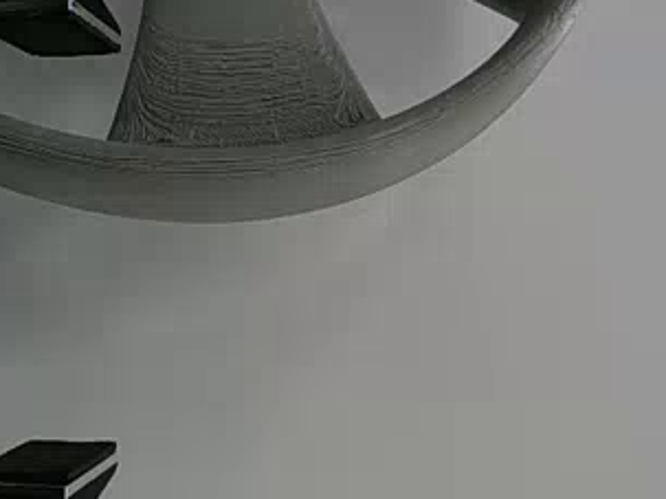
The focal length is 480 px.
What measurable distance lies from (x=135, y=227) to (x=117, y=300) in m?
0.035

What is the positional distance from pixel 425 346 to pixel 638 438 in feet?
0.348

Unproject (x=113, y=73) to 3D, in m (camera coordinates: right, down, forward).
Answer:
(-0.111, -0.089, 0.246)

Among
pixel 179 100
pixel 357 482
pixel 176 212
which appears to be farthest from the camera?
pixel 357 482

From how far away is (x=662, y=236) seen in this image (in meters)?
0.224

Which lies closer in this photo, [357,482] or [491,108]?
[491,108]

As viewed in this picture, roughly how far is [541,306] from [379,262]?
80 mm

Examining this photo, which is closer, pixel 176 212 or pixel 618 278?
pixel 176 212

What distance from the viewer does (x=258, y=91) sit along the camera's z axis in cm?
14.7

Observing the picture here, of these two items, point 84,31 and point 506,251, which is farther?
point 506,251

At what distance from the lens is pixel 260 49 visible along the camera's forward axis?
148mm

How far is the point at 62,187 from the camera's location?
0.377ft

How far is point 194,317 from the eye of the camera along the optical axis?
0.731ft

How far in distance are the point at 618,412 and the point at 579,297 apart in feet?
0.179

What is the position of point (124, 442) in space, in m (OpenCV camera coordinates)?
(-0.092, 0.085, 0.214)

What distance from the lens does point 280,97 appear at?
147 mm

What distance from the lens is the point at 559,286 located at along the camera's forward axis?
22.1 cm

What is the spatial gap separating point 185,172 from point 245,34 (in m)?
0.062

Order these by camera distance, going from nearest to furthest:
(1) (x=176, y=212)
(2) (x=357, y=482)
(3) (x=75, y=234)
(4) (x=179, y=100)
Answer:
1. (1) (x=176, y=212)
2. (4) (x=179, y=100)
3. (2) (x=357, y=482)
4. (3) (x=75, y=234)

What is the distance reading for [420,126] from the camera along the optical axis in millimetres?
122

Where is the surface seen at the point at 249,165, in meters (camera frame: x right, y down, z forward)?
(-0.019, -0.019, 0.112)

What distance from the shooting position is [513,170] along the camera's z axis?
0.232 metres

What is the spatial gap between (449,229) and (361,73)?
9.3cm
